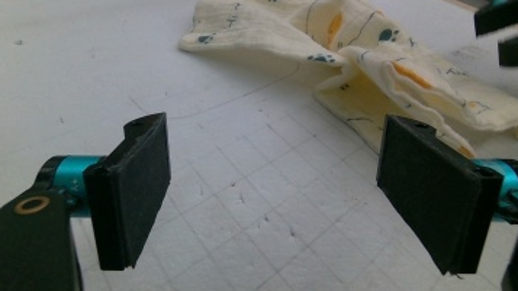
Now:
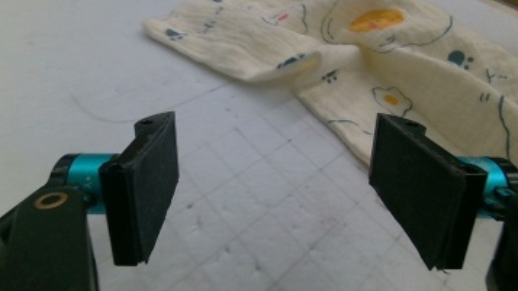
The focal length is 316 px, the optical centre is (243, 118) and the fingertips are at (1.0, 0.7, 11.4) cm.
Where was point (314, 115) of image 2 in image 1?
[334, 115]
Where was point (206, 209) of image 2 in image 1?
[247, 187]
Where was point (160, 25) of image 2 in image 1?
[192, 37]
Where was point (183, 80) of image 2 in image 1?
[220, 86]
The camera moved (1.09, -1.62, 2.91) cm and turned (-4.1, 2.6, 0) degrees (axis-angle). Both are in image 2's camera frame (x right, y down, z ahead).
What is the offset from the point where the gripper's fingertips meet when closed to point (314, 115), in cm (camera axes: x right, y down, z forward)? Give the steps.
Same point in image 1: (334, 115)
Lens distortion: small
Without the rotation = (334, 115) rotated by (4.1, -2.6, 0) degrees = (319, 92)
Shift in y = 92 - 115 = -23 px
Pixels from centre = 92 - 118 = -26 px
Depth = (focal length * move down - pixels from centre * move ahead) / shift = (316 * (-1.62) - (-26) * 2.91) / (-23) = (-511.92 - (-75.66)) / (-23) = -436.26 / (-23) = 19.0 cm
Right of the camera = (x - centre x) * depth / focal length = (314 - 243) * 19.0 / 316 = 4.3 cm
Down from the camera = (y - centre y) * depth / focal length = (115 - 118) * 19.0 / 316 = -0.2 cm
From the fingertips = (right, down, depth) - fingertips = (4.3, -0.2, 19.0) - (1.0, 0.7, 11.4) = (3.3, -0.9, 7.6) cm
Between the fingers? no
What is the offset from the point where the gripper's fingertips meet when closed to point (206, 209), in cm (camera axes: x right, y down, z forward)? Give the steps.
Same point in image 1: (247, 187)
Lens distortion: small
Without the rotation = (247, 187) rotated by (4.1, -2.6, 0) degrees = (233, 164)
Shift in y = 164 - 209 = -45 px
Pixels from centre = 164 - 118 = 46 px
Depth = (focal length * move down - pixels from centre * move ahead) / shift = (316 * (-1.62) - 46 * 2.91) / (-45) = (-511.92 - 133.86) / (-45) = -645.78 / (-45) = 14.4 cm
Right of the camera = (x - centre x) * depth / focal length = (206 - 243) * 14.4 / 316 = -1.7 cm
Down from the camera = (y - centre y) * depth / focal length = (209 - 118) * 14.4 / 316 = 4.1 cm
From the fingertips = (right, down, depth) - fingertips = (-1.7, 4.1, 14.4) - (1.0, 0.7, 11.4) = (-2.7, 3.4, 3.0) cm
Between the fingers? no
